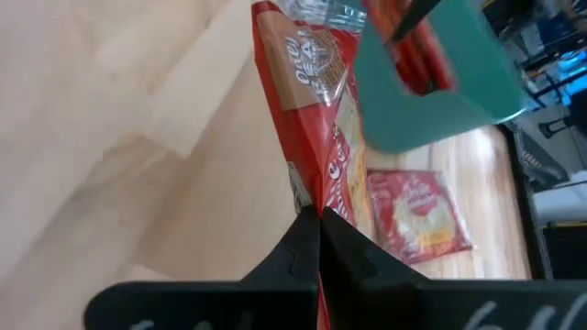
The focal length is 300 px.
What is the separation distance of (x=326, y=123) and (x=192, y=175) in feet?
0.46

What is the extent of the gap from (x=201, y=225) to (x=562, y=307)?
0.20 meters

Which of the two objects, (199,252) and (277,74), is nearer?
(277,74)

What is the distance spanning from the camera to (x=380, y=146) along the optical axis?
342 millimetres

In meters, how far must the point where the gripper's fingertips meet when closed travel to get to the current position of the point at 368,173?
0.22

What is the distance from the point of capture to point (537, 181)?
0.57 metres

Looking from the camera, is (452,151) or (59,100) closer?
(59,100)

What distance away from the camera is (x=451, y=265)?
0.35 metres

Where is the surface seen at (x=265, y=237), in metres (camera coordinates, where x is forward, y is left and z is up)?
(0.232, 0.020, -0.055)

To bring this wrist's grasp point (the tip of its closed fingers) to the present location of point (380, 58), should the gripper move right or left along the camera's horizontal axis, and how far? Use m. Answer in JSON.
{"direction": "right", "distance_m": 0.077}

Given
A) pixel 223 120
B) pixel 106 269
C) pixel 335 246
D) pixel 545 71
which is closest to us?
pixel 335 246

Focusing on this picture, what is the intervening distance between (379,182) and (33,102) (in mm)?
289

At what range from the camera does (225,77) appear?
0.27 metres

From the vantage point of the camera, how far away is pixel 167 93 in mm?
232

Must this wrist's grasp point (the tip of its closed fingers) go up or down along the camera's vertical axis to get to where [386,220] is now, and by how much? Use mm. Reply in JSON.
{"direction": "down", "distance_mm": 34}

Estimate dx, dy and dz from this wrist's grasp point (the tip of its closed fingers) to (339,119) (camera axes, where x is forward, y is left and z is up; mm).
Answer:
(9, -9, 38)

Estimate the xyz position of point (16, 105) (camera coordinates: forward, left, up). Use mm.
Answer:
(175, 164, 37)

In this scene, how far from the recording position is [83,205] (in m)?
0.17

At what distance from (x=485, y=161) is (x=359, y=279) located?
22.19 inches

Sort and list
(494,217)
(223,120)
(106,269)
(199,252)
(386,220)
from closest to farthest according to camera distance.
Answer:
(106,269) → (199,252) → (223,120) → (386,220) → (494,217)

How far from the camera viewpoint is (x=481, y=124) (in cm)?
27.2

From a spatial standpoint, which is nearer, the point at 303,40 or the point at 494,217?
the point at 303,40

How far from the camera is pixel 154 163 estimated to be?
207mm

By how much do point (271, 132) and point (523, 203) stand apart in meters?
0.51

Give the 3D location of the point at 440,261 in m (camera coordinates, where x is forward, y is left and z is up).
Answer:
(0.343, -0.175, -0.110)

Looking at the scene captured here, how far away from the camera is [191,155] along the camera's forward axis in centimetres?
22.4

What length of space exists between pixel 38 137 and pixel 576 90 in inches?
216.74
